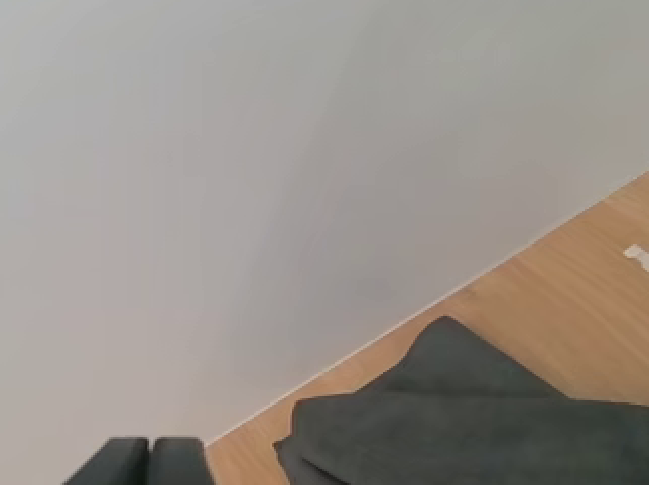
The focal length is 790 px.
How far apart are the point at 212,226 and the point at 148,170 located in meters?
0.063

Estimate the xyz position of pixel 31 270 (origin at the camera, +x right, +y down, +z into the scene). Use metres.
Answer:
(-0.189, 0.018, 0.487)

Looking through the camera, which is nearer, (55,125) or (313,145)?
(55,125)

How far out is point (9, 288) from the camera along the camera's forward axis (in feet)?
1.599

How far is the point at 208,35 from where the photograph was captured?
458 mm

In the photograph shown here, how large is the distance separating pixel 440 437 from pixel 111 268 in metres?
0.246

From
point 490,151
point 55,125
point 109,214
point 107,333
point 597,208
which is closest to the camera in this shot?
point 55,125

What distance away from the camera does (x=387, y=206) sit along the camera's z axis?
0.576m

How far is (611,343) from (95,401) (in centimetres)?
36.5

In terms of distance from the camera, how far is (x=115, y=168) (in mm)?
476

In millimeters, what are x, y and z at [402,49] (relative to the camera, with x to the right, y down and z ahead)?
(48, -124, 515)

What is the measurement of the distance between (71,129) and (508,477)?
1.122 ft

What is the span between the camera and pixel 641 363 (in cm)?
53.3

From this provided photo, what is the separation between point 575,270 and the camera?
61.1cm

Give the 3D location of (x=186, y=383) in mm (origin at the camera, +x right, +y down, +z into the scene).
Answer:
(-105, 108, 586)

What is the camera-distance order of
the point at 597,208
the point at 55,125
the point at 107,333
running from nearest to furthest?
the point at 55,125, the point at 107,333, the point at 597,208

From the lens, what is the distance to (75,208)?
0.478 metres

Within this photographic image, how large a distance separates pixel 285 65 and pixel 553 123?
0.220 metres

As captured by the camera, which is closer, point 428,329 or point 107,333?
point 107,333

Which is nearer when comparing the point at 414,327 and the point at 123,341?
the point at 123,341

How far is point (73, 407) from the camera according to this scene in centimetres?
55.7

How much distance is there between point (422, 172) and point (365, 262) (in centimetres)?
7.9

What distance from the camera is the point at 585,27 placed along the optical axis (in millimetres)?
564
